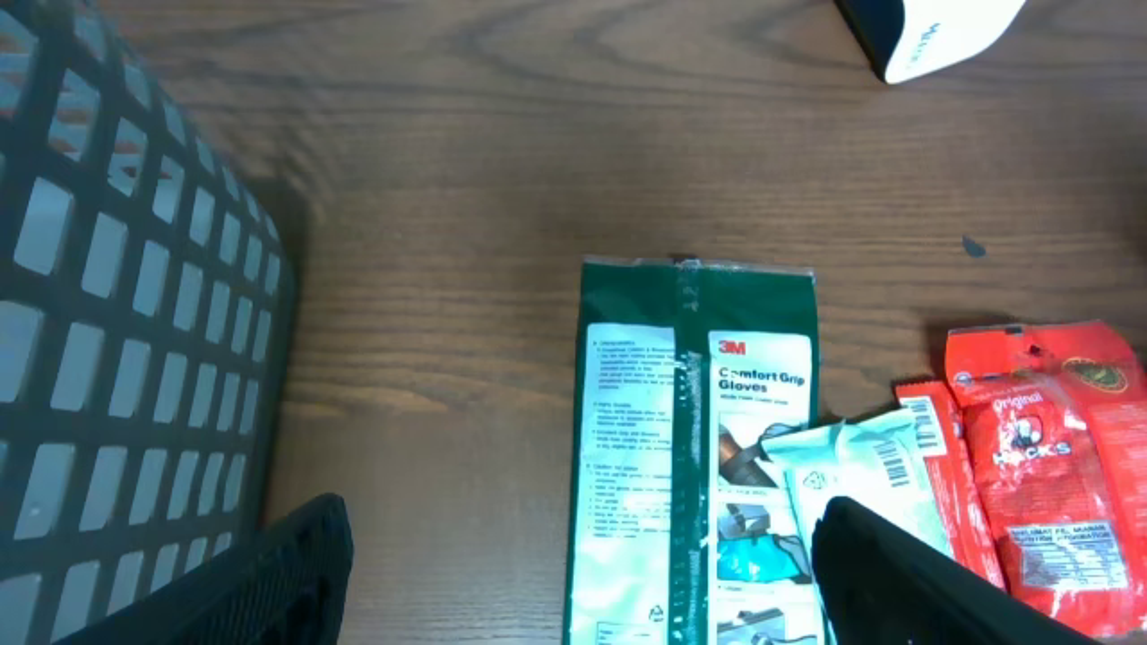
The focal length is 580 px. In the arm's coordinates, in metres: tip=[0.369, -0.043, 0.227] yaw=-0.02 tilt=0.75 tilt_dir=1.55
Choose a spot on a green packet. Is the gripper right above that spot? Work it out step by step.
Green packet: pixel (699, 343)
Spot straight below the gripper: (575, 506)
Gap right in the picture ~ 0.070 m
Gap up in the picture ~ 0.090 m
Picture right, in the arm's axes = (cos(yaw), sin(yaw)) = (cos(-0.02), sin(-0.02)) = (1.000, -0.020)
Picture up, in the arm's axes = (-sin(yaw), cos(yaw)) = (0.020, 1.000)
Move = gap right * picture right + gap up * picture up = 0.070 * (1.000, -0.020) + 0.090 * (0.020, 1.000) = (0.072, 0.089) m
Target = tip + move = (0.369, -0.043) + (0.072, 0.089) = (0.441, 0.046) m
Length of the move = sqrt(0.072**2 + 0.089**2) = 0.114 m
Lined up (within 0.02 m)? 0.114 >= 0.02, so no
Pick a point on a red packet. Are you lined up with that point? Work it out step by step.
Red packet: pixel (925, 396)
Spot straight below the gripper: (575, 506)
Gap right in the picture ~ 0.194 m
Gap up in the picture ~ 0.060 m
Picture right, in the arm's axes = (cos(yaw), sin(yaw)) = (cos(-0.02), sin(-0.02)) = (1.000, -0.020)
Picture up, in the arm's axes = (-sin(yaw), cos(yaw)) = (0.020, 1.000)
Move = gap right * picture right + gap up * picture up = 0.194 * (1.000, -0.020) + 0.060 * (0.020, 1.000) = (0.195, 0.056) m
Target = tip + move = (0.369, -0.043) + (0.195, 0.056) = (0.564, 0.013) m
Length of the move = sqrt(0.195**2 + 0.056**2) = 0.203 m
Lined up (within 0.02 m)? 0.203 >= 0.02, so no
